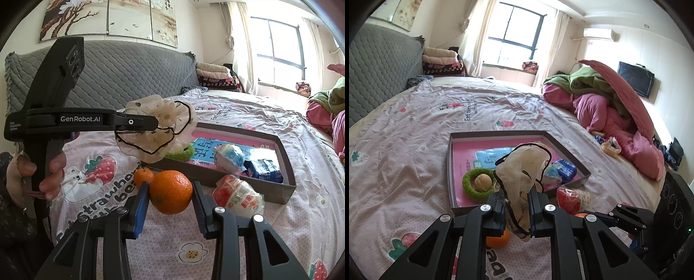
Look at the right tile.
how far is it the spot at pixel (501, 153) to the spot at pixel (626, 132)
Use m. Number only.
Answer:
0.747
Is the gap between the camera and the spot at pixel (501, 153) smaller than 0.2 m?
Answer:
No.
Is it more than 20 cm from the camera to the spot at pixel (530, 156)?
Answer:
No.
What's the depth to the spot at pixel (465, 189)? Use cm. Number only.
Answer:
20.1
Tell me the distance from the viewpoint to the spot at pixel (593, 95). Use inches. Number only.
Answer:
27.9
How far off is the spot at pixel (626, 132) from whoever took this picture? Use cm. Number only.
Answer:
60.4
